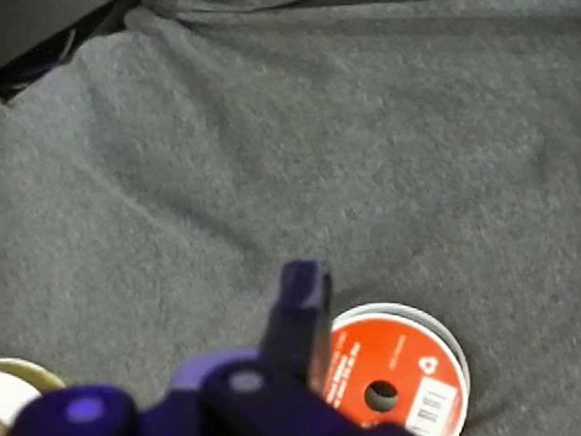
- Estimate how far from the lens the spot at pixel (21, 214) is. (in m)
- around 0.594 metres
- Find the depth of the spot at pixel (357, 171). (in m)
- around 0.531 metres
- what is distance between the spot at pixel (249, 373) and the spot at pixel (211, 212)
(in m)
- around 0.444 metres
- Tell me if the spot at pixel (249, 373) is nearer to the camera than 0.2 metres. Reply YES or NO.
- YES
